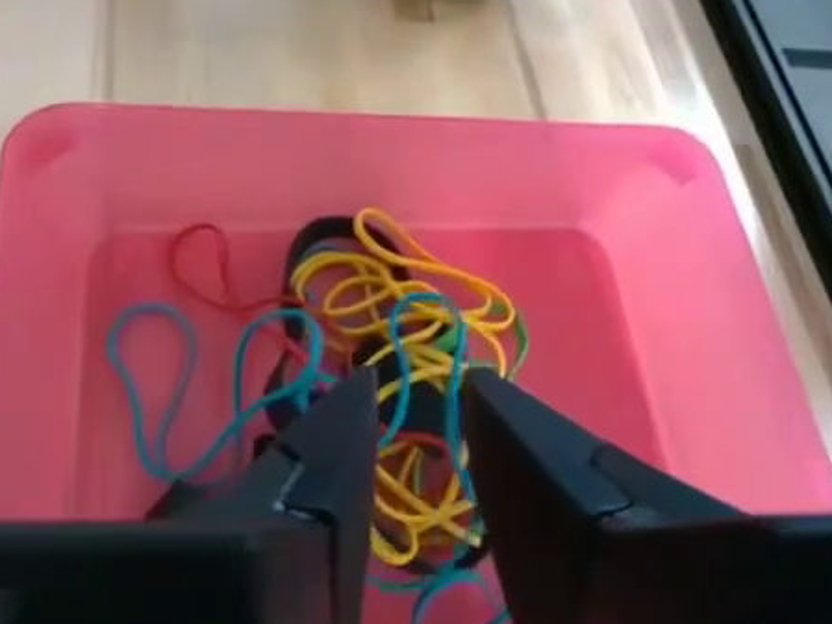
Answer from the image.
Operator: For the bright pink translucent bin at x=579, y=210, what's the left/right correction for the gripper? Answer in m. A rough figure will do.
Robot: Best guess: 0.08 m right.
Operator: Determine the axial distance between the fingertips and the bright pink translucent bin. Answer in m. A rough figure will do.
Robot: It's 0.18 m.
